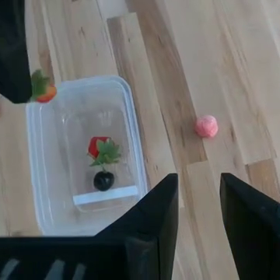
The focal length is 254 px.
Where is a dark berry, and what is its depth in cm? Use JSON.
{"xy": [104, 180], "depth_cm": 30.8}
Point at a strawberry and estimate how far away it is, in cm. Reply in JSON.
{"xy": [102, 148], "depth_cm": 30.0}
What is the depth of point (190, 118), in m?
0.34
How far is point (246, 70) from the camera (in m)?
0.35
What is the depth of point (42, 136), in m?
0.30
